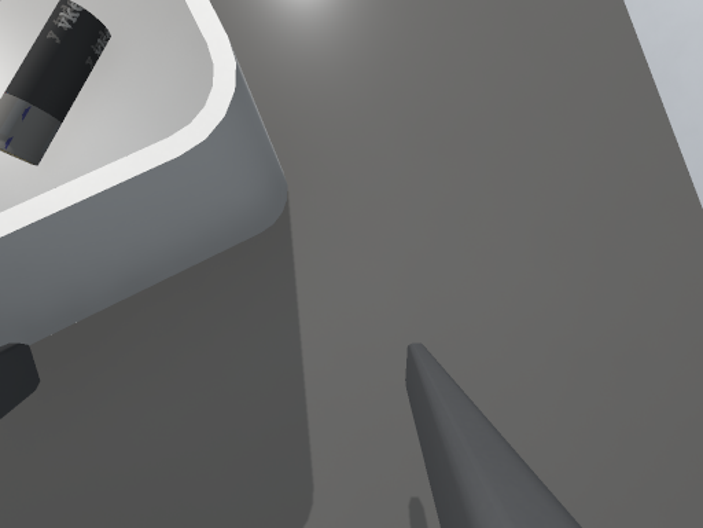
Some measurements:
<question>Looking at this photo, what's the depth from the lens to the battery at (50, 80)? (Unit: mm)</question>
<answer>104 mm</answer>
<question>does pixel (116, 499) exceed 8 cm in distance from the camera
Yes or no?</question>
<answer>yes</answer>
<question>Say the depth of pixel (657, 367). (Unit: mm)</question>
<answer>116 mm</answer>
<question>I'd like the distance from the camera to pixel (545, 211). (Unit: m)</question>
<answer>0.121 m</answer>
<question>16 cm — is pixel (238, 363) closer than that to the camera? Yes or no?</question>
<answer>yes</answer>
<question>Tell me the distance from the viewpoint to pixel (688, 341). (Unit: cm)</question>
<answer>11.8 cm</answer>
